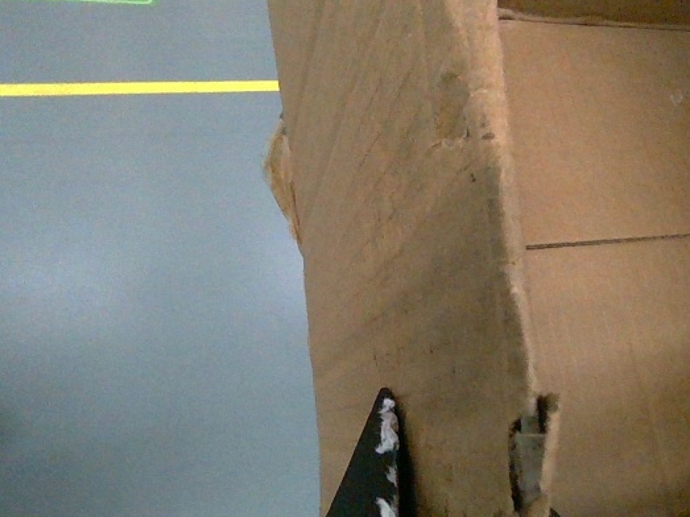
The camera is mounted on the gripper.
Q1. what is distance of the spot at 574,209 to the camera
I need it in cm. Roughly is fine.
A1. 30 cm.

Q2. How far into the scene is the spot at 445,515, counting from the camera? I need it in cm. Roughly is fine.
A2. 7 cm.

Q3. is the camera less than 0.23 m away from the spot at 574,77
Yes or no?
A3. No.

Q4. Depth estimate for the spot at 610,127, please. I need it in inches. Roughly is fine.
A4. 13 in.

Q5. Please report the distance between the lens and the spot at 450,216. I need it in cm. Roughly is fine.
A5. 7 cm.

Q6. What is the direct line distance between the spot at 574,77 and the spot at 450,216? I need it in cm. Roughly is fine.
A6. 31 cm.

